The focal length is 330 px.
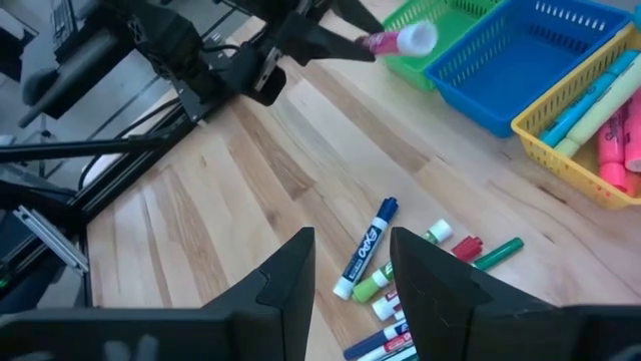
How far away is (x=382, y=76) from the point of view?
1.535 feet

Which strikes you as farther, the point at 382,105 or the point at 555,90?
the point at 382,105

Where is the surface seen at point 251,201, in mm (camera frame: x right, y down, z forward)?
(-101, 27, 469)

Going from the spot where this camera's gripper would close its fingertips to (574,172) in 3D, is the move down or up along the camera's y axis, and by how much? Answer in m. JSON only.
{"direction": "up", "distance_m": 0.026}

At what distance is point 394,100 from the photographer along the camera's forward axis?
0.44 m

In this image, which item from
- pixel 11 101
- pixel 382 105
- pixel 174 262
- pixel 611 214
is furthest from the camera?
pixel 11 101

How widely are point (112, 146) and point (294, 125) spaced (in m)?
0.33

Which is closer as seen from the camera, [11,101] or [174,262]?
[174,262]

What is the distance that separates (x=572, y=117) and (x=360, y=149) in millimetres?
224

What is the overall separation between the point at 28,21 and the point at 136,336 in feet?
17.24

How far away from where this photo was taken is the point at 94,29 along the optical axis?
2.966 feet

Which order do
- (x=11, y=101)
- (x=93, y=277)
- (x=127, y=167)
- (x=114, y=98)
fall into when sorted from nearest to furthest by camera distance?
(x=93, y=277) → (x=127, y=167) → (x=114, y=98) → (x=11, y=101)

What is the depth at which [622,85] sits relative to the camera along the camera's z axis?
0.902ft

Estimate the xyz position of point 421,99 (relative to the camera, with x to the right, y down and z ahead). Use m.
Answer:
(0.129, -0.107, 0.422)

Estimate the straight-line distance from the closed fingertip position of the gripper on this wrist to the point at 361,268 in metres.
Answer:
0.25

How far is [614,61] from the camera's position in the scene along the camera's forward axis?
0.30 metres

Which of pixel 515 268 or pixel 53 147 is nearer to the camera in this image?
pixel 515 268

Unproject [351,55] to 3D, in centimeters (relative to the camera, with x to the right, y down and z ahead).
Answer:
(2.4, -10.2, 26.4)

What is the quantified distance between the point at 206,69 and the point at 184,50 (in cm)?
6.0

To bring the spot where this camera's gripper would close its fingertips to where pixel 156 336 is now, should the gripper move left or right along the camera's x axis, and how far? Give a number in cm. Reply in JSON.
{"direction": "left", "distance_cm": 2.9}

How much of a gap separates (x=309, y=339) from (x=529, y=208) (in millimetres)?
258

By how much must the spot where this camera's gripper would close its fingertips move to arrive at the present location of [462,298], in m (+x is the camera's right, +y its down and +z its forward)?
(0.016, 0.004, -0.047)

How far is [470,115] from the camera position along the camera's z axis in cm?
36.8

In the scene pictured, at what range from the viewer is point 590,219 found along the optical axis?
287mm

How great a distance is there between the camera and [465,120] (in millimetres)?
381

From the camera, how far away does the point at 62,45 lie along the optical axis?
2.960ft

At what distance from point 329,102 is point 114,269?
44.2 centimetres
